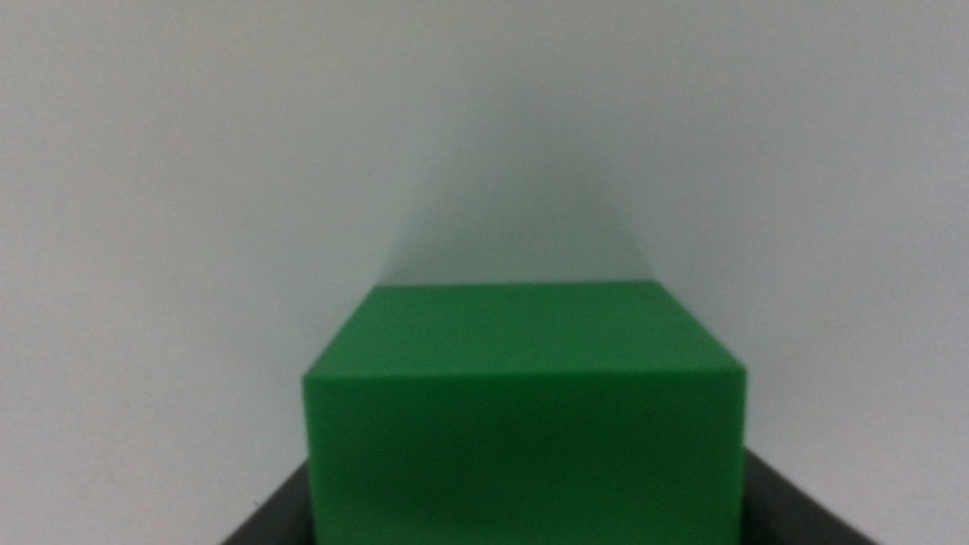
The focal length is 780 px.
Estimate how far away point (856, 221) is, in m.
0.143
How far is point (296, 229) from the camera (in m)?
0.142
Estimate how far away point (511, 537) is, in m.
0.096
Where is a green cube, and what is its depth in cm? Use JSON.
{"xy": [525, 407], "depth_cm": 9.3}
